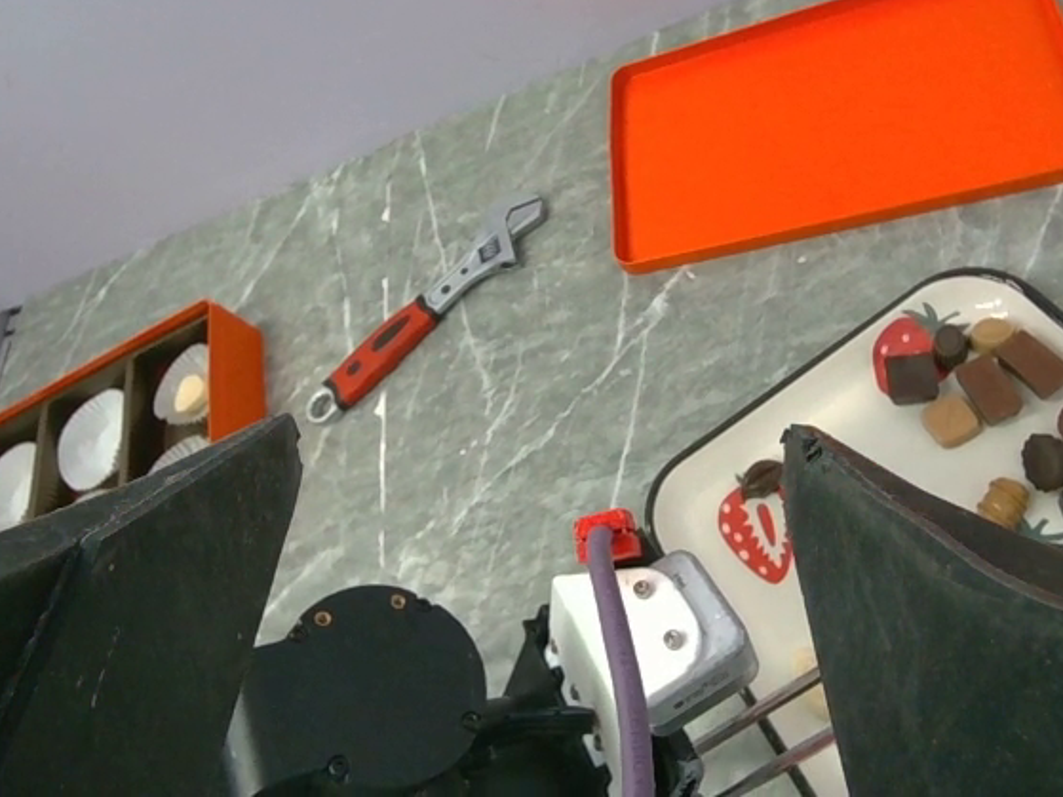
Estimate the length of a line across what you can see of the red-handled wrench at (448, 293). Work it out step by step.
True span ≈ 24.8 cm
Opposite edges: (324, 421), (541, 199)
Span in the image = √((541 − 324)² + (421 − 199)²) = 310 px
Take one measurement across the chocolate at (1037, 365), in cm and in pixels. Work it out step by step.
True span ≈ 3.7 cm
Opposite edges: (1007, 338), (1060, 387)
Span in the image = √((1060 − 1007)² + (387 − 338)²) = 72 px
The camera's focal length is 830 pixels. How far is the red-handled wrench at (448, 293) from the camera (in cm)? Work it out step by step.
Distance from the camera = focal length × true span / span in the image = 830 × 24.8 / 310 = 66.4 cm
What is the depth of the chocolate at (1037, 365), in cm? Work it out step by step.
Distance from the camera = focal length × true span / span in the image = 830 × 3.7 / 72 = 42.7 cm
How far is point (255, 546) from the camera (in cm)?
13.0
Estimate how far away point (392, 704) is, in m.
0.21
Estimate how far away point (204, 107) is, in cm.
75.2
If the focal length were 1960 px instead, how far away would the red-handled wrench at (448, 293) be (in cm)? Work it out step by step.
Distance from the camera = focal length × true span / span in the image = 1960 × 24.8 / 310 = 156.8 cm
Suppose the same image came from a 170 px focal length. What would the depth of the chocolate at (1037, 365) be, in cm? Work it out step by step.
Distance from the camera = focal length × true span / span in the image = 170 × 3.7 / 72 = 8.7 cm
